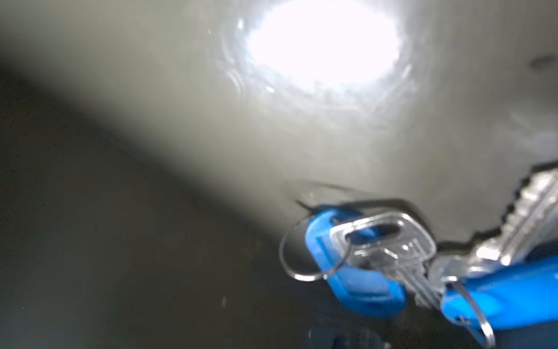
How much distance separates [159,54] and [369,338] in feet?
0.257

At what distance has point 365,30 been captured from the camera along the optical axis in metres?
0.063

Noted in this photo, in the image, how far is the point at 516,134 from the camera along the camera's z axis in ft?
0.221

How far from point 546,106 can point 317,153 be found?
0.180 feet

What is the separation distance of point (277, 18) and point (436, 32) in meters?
0.030

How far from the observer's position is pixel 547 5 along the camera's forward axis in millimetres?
48

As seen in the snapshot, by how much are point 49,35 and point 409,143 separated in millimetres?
85

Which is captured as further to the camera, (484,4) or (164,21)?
(164,21)

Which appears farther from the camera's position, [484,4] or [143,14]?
[143,14]

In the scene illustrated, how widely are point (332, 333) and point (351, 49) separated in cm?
11.9

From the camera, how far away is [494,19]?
0.053 metres

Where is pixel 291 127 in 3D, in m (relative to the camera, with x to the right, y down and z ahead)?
(0.004, -0.011, 0.090)

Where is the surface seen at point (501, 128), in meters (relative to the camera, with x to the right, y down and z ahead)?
(0.048, -0.009, 0.068)

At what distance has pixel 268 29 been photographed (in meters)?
0.070

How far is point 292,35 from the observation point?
70 mm

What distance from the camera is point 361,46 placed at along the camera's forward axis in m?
0.066

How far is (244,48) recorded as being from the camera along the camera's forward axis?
0.247 feet

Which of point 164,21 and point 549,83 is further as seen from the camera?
point 164,21

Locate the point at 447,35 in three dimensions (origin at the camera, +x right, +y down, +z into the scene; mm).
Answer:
(30, -23, 57)

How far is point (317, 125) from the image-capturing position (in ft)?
0.283
